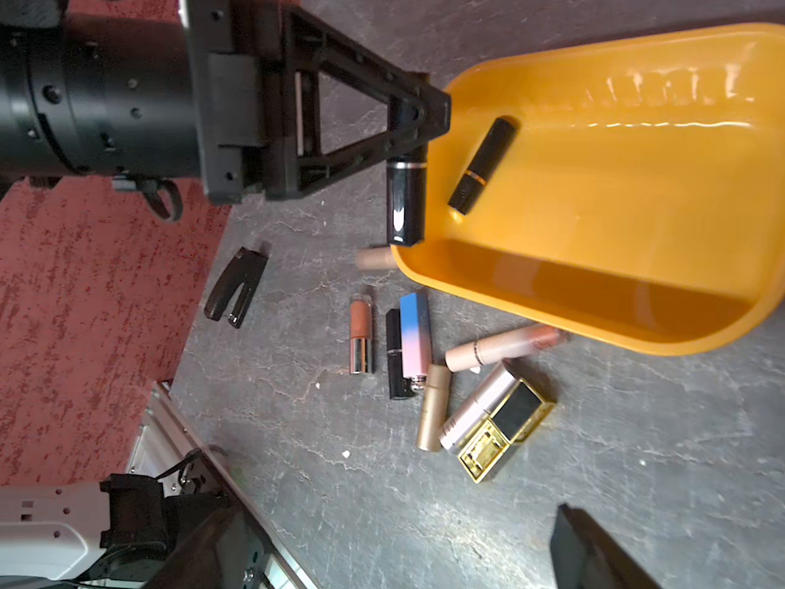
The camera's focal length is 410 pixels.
1. What lateral offset separates the pale pink tube at (509, 345) from the gripper's fingertips in inches? Roughly is fine. Tell me briefly.
Looks like 3 inches right.
2. how far do I still have to push forward to be even with the pale pink tube at (509, 345)
(Unit: inches) Roughly is fine. Tell me briefly.
Estimated 8 inches.
